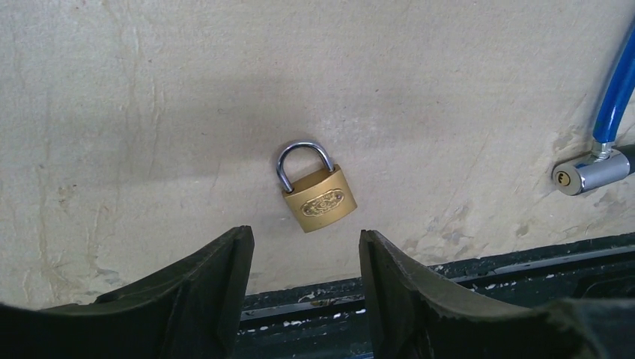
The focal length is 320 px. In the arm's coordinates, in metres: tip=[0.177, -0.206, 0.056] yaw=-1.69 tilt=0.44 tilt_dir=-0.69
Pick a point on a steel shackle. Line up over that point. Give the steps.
Steel shackle: pixel (307, 143)
Going straight down, the gripper lands at: (289, 192)
Offset right in the picture: about 0.011 m
Offset up in the picture: about 0.027 m
Picture right, in the arm's axes = (cos(yaw), sin(yaw)) = (cos(-1.69), sin(-1.69)) = (-0.119, -0.993)
Picture up, in the arm's axes = (-sin(yaw), cos(yaw)) = (0.993, -0.119)
Move = offset right * picture right + offset up * picture up = 0.011 * (-0.119, -0.993) + 0.027 * (0.993, -0.119) = (0.026, -0.014) m
Target = tip + move = (0.177, -0.206) + (0.026, -0.014) = (0.203, -0.220) m
Distance to move = sqrt(0.026^2 + (-0.014)^2) = 0.030 m
Lined up already (within 0.02 m)? 0.030 >= 0.02, so no
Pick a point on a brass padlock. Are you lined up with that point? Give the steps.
Brass padlock: pixel (318, 196)
Going straight down, the gripper lands at: (289, 192)
Offset right in the picture: about 0.015 m
Offset up in the picture: about -0.003 m
Picture right, in the arm's axes = (cos(yaw), sin(yaw)) = (cos(-1.69), sin(-1.69)) = (-0.119, -0.993)
Picture up, in the arm's axes = (-sin(yaw), cos(yaw)) = (0.993, -0.119)
Move = offset right * picture right + offset up * picture up = 0.015 * (-0.119, -0.993) + (-0.003) * (0.993, -0.119) = (-0.005, -0.015) m
Target = tip + move = (0.177, -0.206) + (-0.005, -0.015) = (0.172, -0.221) m
Distance to move = sqrt((-0.005)^2 + (-0.015)^2) = 0.016 m
Lined up (within 0.02 m)? 0.016 < 0.02, so yes
